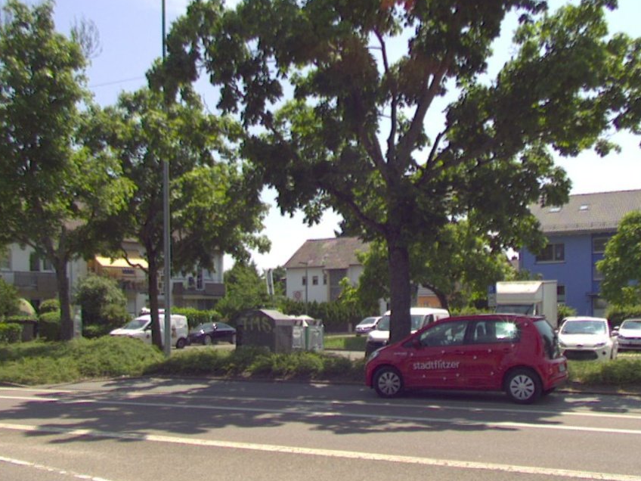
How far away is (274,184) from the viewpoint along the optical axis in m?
16.1

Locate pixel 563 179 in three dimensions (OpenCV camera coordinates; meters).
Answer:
(6.55, -1.57, 20.68)

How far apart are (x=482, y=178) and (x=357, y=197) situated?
3.42 m

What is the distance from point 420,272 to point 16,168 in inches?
914

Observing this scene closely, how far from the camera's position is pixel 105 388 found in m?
17.4

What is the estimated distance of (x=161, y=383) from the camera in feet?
58.9

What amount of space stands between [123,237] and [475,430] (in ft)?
71.8

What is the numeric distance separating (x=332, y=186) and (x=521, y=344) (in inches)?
244

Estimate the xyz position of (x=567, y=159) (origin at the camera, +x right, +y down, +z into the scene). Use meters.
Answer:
(6.50, -2.05, 20.25)

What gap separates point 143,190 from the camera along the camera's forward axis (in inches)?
1034

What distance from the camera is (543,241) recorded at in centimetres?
2054

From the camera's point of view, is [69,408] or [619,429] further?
[69,408]

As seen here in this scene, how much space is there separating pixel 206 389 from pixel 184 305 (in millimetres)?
41799

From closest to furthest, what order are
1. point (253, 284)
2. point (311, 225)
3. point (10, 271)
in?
1. point (311, 225)
2. point (10, 271)
3. point (253, 284)

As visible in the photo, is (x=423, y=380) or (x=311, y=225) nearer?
(x=423, y=380)

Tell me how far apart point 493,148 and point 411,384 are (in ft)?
19.9

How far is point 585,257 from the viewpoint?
50764mm

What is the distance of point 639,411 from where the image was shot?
39.3 feet

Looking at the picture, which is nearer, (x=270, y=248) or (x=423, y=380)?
(x=423, y=380)

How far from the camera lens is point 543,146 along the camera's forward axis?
2132cm

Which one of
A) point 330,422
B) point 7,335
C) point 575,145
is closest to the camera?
point 330,422

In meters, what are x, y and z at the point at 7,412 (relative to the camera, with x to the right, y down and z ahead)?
(-5.19, 2.77, 12.23)

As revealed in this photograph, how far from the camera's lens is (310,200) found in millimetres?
16252
